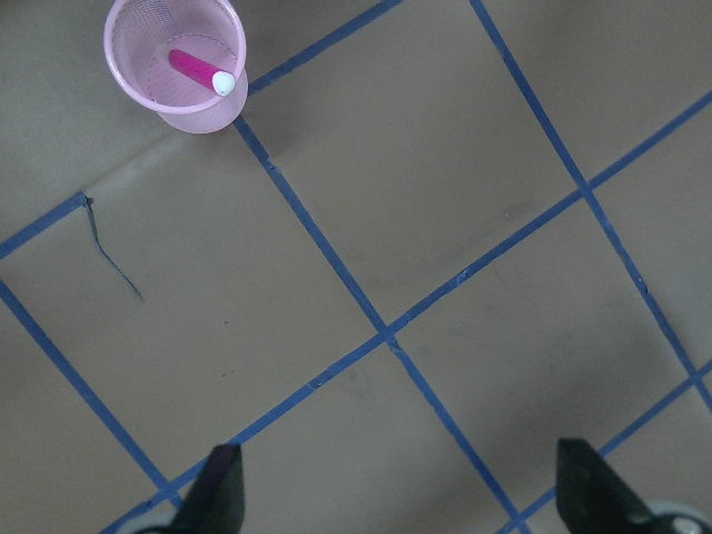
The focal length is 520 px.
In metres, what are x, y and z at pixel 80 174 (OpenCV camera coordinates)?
(-0.230, -0.077, 0.427)

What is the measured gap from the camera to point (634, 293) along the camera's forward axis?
1.712 ft

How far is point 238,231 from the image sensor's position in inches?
17.80

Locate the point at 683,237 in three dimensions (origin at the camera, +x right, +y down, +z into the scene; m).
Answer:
(0.332, -0.030, 0.526)

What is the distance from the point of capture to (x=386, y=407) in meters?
0.487

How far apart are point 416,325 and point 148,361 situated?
0.241 metres

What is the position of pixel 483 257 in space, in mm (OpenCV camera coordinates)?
(119, -9, 492)

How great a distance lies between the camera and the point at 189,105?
0.432 meters

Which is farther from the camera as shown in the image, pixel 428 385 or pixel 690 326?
pixel 690 326

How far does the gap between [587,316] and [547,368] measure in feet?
0.216

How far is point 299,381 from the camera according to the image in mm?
472

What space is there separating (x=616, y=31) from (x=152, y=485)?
603 millimetres

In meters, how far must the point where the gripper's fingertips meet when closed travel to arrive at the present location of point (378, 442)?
0.346

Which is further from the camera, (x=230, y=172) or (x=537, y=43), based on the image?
(x=537, y=43)

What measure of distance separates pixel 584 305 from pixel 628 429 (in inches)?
5.60

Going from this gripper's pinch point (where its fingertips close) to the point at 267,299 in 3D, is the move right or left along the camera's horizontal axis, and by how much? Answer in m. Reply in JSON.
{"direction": "left", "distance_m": 0.093}

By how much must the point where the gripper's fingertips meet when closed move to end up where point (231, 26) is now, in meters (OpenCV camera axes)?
(-0.099, -0.224, 0.196)

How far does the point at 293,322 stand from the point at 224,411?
100mm

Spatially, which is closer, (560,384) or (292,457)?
(292,457)

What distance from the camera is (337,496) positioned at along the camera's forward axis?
1.595ft

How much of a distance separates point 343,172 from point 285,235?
0.250 feet

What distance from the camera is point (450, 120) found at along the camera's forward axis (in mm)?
476

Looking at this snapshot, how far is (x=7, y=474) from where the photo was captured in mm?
435

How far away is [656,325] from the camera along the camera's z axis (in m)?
0.529

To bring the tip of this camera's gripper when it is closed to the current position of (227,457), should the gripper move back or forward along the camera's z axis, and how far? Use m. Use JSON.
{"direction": "back", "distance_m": 0.024}
